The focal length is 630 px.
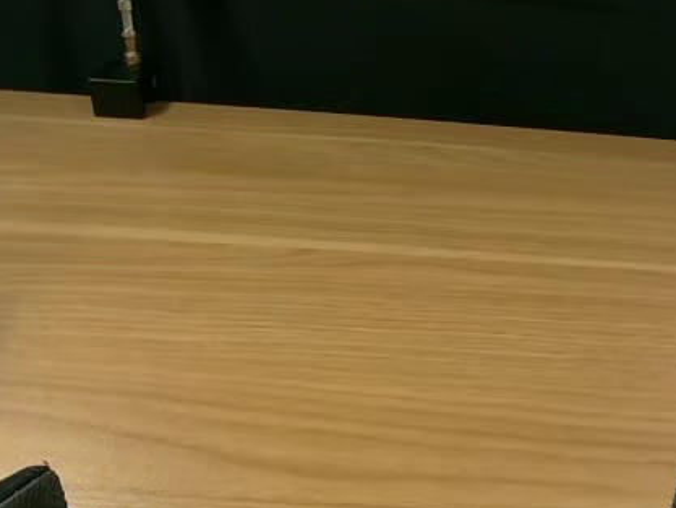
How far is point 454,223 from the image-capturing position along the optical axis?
0.451m

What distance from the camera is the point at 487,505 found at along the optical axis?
25.8cm

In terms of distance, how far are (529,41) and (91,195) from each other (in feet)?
1.500

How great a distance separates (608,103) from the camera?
67.0 centimetres

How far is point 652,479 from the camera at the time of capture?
0.272 meters

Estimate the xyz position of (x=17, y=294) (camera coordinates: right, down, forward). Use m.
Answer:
(-0.182, 0.023, 0.363)

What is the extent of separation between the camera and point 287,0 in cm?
66.1

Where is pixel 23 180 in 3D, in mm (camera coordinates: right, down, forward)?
(-232, -54, 474)

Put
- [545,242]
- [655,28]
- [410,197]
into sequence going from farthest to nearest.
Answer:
[655,28]
[410,197]
[545,242]

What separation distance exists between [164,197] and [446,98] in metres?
0.358

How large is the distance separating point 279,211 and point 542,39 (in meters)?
0.372

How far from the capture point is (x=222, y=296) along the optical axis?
370 millimetres

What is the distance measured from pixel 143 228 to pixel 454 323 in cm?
21.6

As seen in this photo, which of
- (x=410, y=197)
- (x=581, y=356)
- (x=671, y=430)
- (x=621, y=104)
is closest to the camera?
(x=671, y=430)

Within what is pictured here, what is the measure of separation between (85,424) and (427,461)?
6.12 inches

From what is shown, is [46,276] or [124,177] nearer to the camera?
[46,276]

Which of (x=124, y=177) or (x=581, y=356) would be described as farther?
(x=124, y=177)

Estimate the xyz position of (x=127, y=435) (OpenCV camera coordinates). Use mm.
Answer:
(-94, 82, 283)

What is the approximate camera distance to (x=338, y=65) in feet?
2.255

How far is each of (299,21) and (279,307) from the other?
412 millimetres

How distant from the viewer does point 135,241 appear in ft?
1.357

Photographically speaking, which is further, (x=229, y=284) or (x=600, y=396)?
(x=229, y=284)

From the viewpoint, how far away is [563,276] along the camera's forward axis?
0.401m
